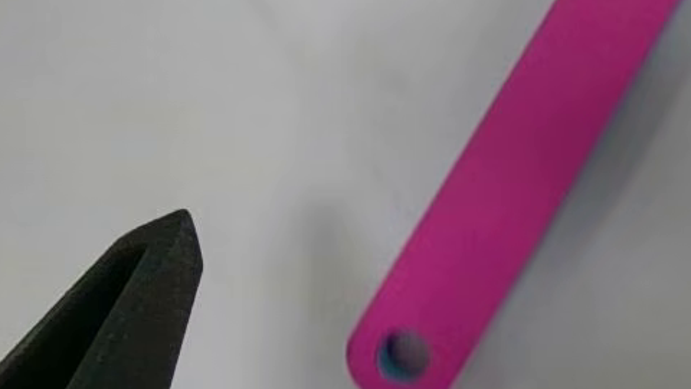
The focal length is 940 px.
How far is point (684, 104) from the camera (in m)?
0.183
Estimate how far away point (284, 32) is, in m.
0.189
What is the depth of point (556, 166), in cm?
16.7
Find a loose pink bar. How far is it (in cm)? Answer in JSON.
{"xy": [550, 105], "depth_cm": 17.0}
